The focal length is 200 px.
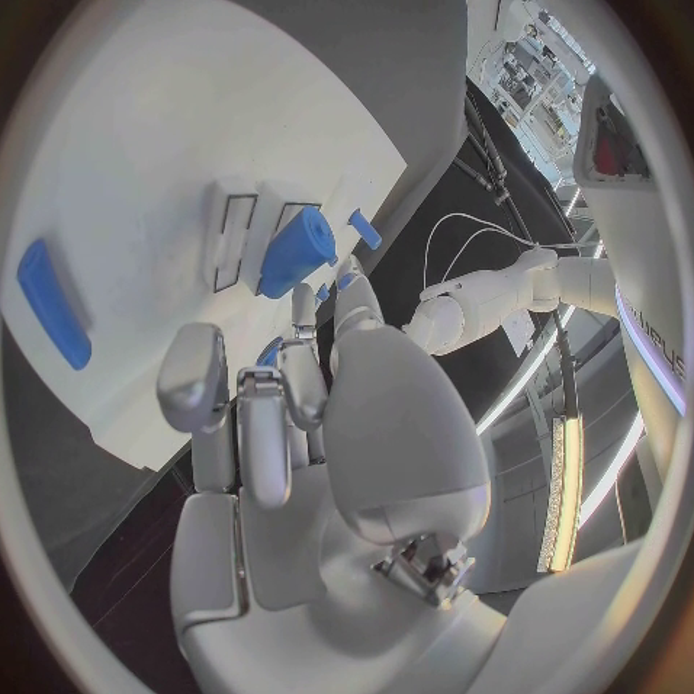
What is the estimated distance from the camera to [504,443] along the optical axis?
8.091ft

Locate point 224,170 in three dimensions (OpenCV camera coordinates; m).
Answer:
(-0.056, -0.065, 0.065)

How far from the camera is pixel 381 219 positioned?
339 mm

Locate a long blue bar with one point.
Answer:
(52, 304)

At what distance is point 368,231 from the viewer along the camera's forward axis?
7.95 inches

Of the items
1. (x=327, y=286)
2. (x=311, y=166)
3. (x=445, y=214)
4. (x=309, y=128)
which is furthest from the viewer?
(x=445, y=214)

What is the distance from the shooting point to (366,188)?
0.642ft

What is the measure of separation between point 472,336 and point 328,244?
0.332m

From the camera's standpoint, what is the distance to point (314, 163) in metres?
0.110

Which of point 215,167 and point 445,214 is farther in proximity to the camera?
point 445,214

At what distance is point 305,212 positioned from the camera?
10.7cm

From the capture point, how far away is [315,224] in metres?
0.112

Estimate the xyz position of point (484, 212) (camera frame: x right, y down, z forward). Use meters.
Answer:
(0.477, -0.369, 0.521)

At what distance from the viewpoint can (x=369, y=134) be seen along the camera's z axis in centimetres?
12.5

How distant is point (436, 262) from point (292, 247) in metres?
0.689

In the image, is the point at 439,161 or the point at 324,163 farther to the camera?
the point at 439,161

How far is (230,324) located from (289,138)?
0.453 feet
